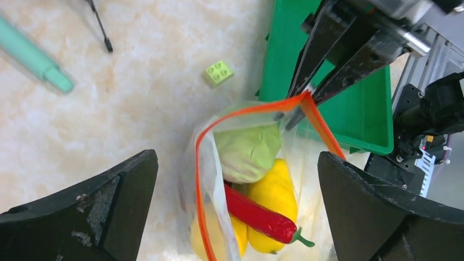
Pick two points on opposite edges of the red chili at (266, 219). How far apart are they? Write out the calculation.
Physical size ≈ 2.5 cm
Edges: (260, 232), (271, 210)
Size in pixels = √((271 − 260)² + (232 − 210)²) = 25 px
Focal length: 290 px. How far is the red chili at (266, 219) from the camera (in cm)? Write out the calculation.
Depth = focal length × physical size ÷ size in pixels = 290 × 2.5 ÷ 25 = 29.0 cm
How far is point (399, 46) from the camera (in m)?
0.184
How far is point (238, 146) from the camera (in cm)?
30.7
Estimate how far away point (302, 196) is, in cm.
47.2
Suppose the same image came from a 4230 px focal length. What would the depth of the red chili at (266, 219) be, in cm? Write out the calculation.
Depth = focal length × physical size ÷ size in pixels = 4230 × 2.5 ÷ 25 = 423.0 cm
